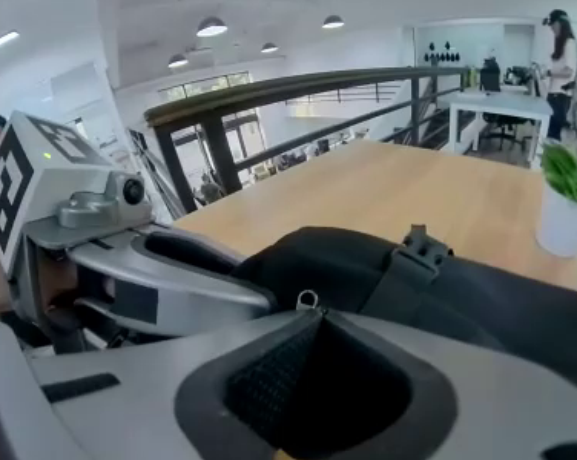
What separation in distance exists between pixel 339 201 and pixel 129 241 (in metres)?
0.398

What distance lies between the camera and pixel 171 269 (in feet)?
0.379

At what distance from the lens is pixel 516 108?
40.14 inches

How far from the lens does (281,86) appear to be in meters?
0.682

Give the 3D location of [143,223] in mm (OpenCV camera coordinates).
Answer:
(-108, -3, 162)

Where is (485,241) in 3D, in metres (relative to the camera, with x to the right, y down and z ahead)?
(0.294, 0.026, 0.276)

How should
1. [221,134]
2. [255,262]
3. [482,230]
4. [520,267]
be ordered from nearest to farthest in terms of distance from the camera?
1. [255,262]
2. [520,267]
3. [482,230]
4. [221,134]

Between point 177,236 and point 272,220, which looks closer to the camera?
point 177,236

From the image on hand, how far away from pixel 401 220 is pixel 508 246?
17.9 cm

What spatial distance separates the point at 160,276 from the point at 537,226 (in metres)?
0.456

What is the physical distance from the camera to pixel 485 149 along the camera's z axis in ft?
6.940

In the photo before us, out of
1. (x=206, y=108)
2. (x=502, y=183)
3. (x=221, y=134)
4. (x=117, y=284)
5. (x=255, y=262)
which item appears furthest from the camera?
(x=221, y=134)

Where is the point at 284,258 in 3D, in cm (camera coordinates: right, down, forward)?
(-0.2, 1.6, 13.4)

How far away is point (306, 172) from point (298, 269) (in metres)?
0.536

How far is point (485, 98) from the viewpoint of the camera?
1337mm

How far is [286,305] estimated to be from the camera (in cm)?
12.3

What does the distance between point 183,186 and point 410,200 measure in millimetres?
602

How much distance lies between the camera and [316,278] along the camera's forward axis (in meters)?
0.123

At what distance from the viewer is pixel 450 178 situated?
17.32 inches

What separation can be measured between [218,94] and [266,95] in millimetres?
160

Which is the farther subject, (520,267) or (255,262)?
(520,267)

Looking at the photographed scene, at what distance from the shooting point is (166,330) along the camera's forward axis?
0.107 m

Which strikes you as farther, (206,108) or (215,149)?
(215,149)
